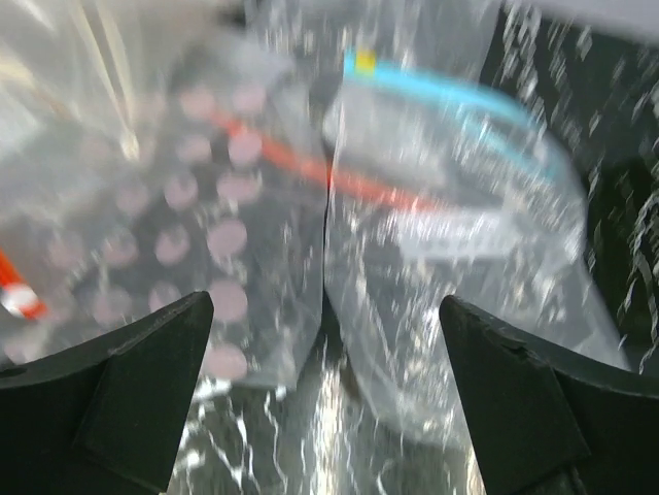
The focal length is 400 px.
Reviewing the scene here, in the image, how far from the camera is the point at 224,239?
0.250 meters

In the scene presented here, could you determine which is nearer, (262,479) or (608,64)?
(262,479)

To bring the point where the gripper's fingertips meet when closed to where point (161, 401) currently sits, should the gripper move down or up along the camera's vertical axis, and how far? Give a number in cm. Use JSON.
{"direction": "down", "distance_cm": 2.0}

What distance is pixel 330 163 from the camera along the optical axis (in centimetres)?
33.9

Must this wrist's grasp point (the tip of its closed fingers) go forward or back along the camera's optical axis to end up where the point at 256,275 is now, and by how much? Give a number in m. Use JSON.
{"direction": "forward", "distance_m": 0.099}

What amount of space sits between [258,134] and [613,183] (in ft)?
1.212

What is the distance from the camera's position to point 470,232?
36.9 centimetres

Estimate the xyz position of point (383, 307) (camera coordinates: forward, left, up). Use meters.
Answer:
(0.337, -0.044, -0.047)

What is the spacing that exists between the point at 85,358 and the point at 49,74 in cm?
26.7

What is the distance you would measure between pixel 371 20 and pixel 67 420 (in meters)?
0.386

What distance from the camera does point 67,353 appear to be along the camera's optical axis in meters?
0.086

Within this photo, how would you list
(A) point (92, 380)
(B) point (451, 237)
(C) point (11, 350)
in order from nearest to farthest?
(A) point (92, 380)
(C) point (11, 350)
(B) point (451, 237)

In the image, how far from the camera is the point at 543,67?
1.407 ft

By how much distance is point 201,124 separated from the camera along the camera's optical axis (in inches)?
11.52

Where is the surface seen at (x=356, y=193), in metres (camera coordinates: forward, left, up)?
(0.350, -0.022, 0.050)

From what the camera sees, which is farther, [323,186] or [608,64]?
[608,64]

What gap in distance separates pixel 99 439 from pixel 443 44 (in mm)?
411

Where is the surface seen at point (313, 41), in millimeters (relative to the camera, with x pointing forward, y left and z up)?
(338, 15, 177)

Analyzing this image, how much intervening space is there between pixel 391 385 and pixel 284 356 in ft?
0.365

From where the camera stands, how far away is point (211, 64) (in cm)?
30.8

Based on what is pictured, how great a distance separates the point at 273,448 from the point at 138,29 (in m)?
0.336

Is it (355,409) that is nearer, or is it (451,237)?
(355,409)

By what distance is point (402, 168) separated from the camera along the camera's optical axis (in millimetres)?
350

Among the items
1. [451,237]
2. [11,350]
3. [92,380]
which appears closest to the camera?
[92,380]

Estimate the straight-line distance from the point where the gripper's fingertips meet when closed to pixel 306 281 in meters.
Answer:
0.112

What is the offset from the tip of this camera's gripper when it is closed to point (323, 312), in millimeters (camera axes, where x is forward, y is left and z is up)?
(176, 4, -30)

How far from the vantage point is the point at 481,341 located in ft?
0.340
